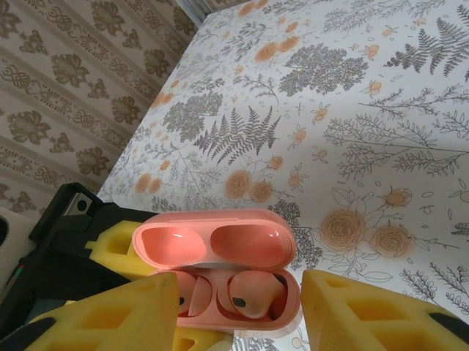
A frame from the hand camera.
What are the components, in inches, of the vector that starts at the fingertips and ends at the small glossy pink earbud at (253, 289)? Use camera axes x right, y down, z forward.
[0.2, 0.0, -0.1]
